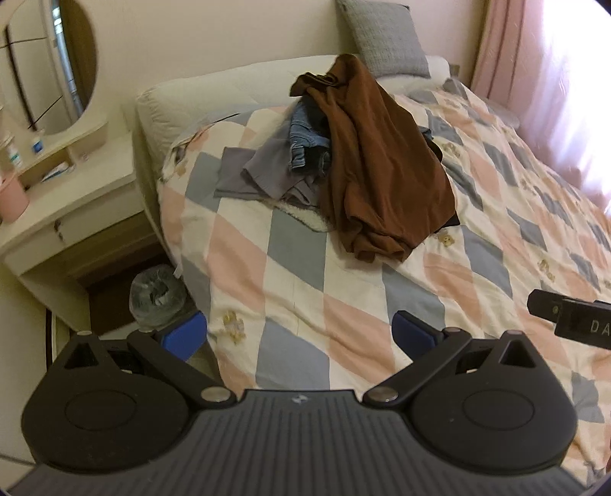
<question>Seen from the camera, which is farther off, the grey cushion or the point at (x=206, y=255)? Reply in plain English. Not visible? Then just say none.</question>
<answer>Comparing the grey cushion with the point at (x=206, y=255), the object at greater depth is the grey cushion.</answer>
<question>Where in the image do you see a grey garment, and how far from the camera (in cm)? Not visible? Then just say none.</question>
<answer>(x=252, y=172), 58.1 cm</answer>
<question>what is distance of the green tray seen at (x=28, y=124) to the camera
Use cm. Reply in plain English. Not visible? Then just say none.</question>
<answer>none</answer>
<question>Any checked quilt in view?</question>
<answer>yes</answer>
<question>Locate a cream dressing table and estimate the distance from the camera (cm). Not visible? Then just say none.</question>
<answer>(x=65, y=198), 62.7 cm</answer>
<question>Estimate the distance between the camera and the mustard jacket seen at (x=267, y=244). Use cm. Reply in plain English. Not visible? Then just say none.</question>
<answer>none</answer>
